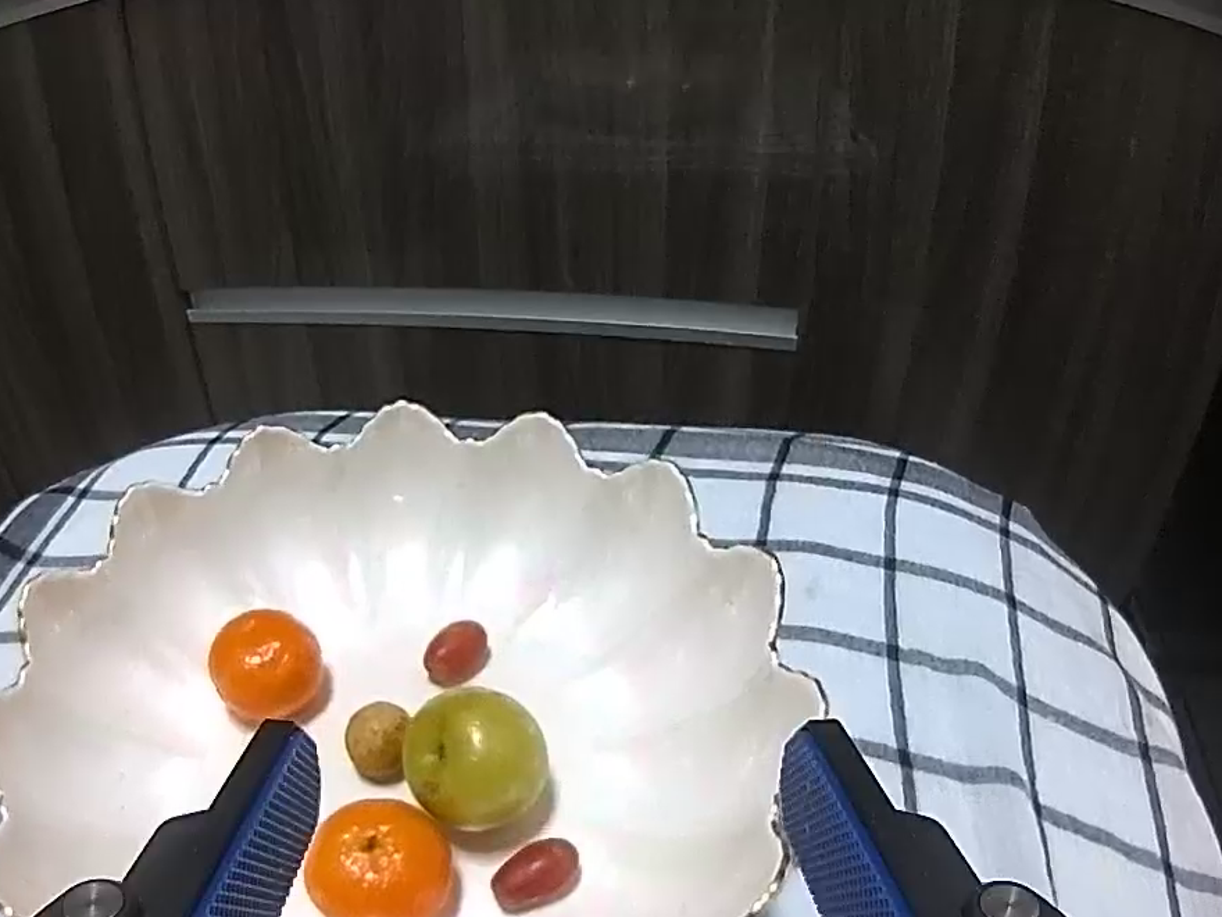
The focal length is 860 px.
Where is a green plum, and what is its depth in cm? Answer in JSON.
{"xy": [479, 769], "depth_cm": 25.6}
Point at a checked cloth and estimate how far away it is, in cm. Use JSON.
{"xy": [996, 694], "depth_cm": 31.1}
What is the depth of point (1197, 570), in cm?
61.7
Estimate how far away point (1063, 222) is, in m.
0.584
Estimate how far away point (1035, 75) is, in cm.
51.6
